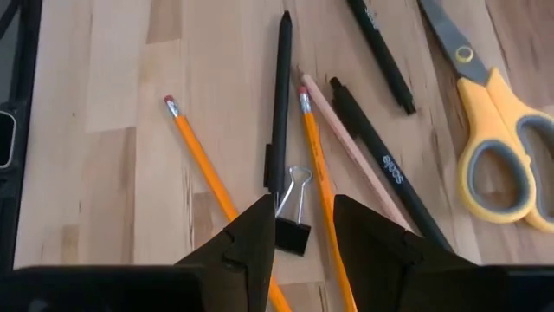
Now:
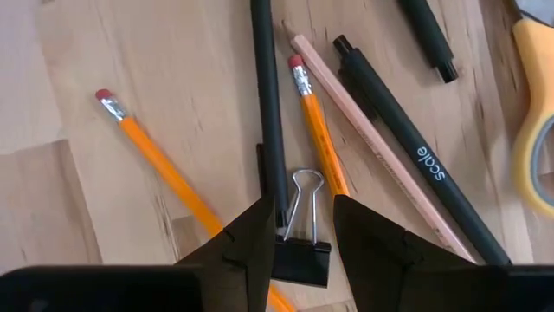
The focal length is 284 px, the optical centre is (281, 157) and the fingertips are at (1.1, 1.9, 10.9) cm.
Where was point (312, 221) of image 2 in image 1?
[299, 206]
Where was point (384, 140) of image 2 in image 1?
[361, 151]
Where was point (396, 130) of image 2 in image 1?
[369, 144]
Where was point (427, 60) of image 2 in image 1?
[395, 100]
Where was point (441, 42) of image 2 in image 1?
[404, 88]
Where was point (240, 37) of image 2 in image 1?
[267, 72]
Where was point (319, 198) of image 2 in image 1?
[307, 188]
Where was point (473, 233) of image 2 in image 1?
[426, 229]
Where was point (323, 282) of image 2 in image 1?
[300, 253]
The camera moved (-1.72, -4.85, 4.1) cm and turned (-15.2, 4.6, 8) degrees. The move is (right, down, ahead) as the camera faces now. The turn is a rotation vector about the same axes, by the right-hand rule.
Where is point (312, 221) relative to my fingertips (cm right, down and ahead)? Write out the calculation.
Match in image 1: (299, 206)
Lens distortion: small
Without the rotation = (299, 206) rotated by (15.2, -4.6, -8) degrees = (277, 129)
Disparity in y = 129 - 221 = -92 px
Pixels from centre = 129 - 157 = -28 px
Depth = (focal length * move down - pixels from centre * move ahead) / disparity = (284 * (-4.85) - (-28) * 4.1) / (-92) = (-1377.4 - (-114.8)) / (-92) = -1262.6 / (-92) = 13.7 cm
Right of the camera = (x - centre x) * depth / focal length = (312 - 281) * 13.7 / 284 = 1.5 cm
Down from the camera = (y - centre y) * depth / focal length = (221 - 157) * 13.7 / 284 = 3.1 cm
Offset = (right, down, depth) - fingertips = (1.5, 3.1, 13.7) - (1.1, 1.9, 10.9) = (0.4, 1.2, 2.8) cm
If I closed now, would that point be between the fingertips? no
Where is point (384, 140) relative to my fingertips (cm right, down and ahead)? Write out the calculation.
Match in image 1: (361, 151)
Lens distortion: small
Without the rotation = (361, 151) rotated by (15.2, -4.6, -8) degrees = (333, 64)
Disparity in y = 64 - 140 = -76 px
Pixels from centre = 64 - 157 = -93 px
Depth = (focal length * move down - pixels from centre * move ahead) / disparity = (284 * (-4.85) - (-93) * 4.1) / (-76) = (-1377.4 - (-381.3)) / (-76) = -996.1 / (-76) = 13.1 cm
Right of the camera = (x - centre x) * depth / focal length = (384 - 281) * 13.1 / 284 = 4.8 cm
Down from the camera = (y - centre y) * depth / focal length = (140 - 157) * 13.1 / 284 = -0.8 cm
Offset = (right, down, depth) - fingertips = (4.8, -0.8, 13.1) - (1.1, 1.9, 10.9) = (3.7, -2.7, 2.2) cm
If I closed now, would that point be between the fingertips? no
